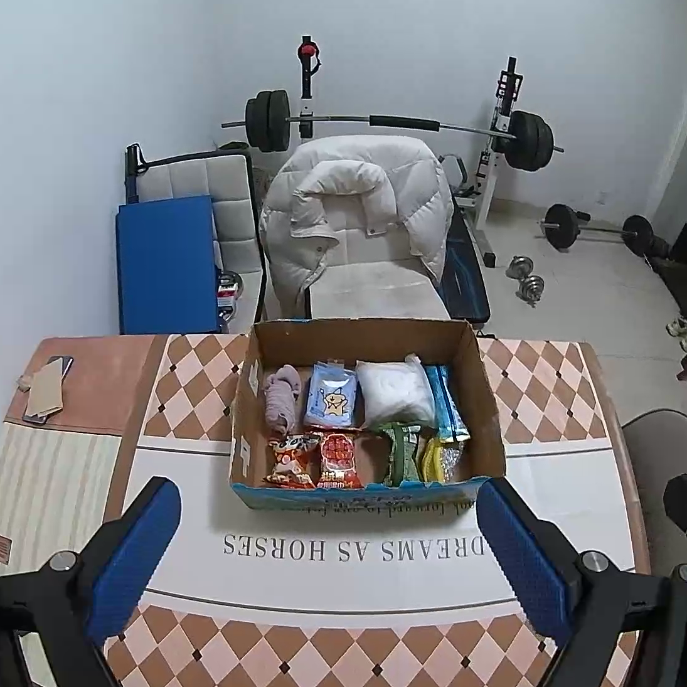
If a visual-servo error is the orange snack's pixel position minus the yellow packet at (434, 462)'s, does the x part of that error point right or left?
left

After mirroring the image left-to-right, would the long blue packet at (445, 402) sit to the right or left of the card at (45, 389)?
left

